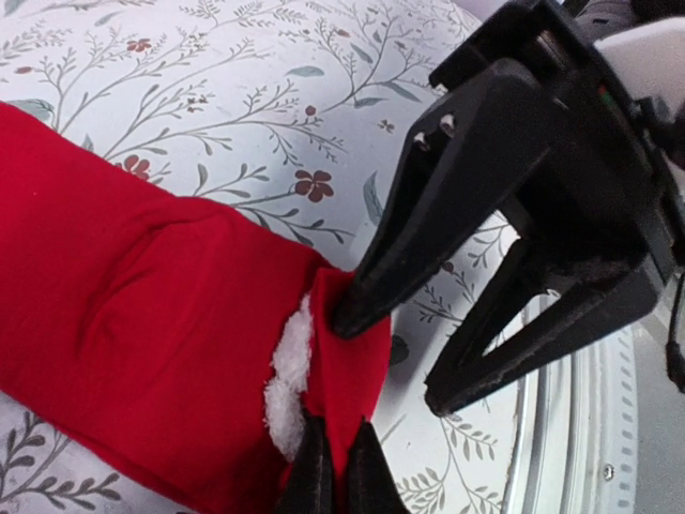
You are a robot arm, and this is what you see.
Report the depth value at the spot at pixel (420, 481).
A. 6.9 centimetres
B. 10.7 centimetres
B
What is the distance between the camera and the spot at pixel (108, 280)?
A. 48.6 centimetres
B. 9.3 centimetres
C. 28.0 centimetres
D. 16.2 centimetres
B
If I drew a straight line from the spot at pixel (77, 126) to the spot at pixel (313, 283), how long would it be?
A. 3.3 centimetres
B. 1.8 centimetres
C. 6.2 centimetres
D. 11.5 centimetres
D
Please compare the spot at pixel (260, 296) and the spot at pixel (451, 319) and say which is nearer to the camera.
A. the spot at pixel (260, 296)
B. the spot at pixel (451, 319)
A
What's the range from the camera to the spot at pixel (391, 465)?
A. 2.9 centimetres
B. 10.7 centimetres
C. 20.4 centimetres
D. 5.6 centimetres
B
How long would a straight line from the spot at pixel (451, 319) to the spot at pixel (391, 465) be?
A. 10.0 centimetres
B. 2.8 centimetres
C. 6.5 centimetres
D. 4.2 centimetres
C
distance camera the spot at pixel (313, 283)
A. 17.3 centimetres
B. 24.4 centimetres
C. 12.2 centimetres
C
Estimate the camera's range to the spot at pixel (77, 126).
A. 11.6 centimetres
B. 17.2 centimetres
A
